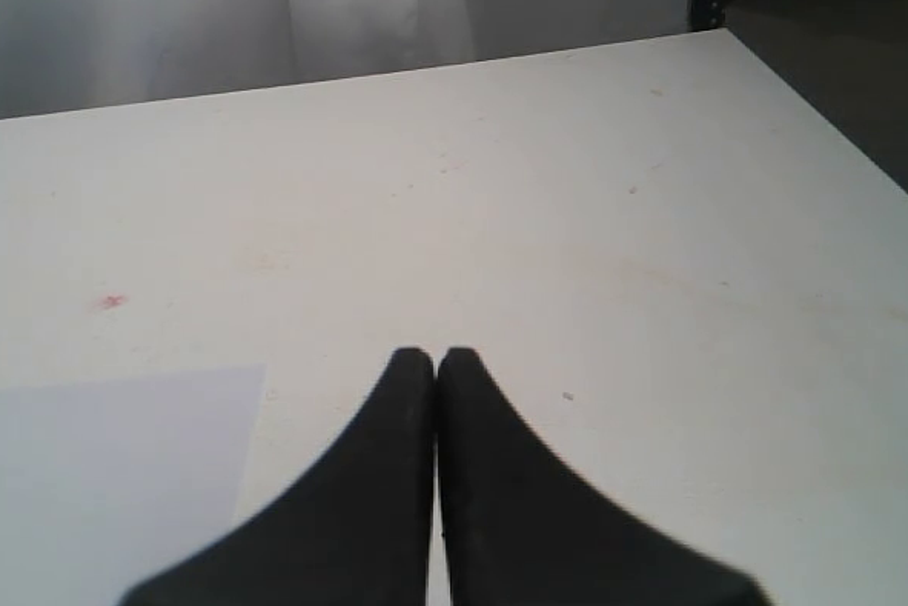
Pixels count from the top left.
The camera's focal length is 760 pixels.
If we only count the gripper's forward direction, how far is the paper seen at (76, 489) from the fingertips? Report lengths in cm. 17.2 centimetres.
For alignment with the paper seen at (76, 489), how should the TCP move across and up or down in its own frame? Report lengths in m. Move 0.150 metres left and 0.145 metres down.
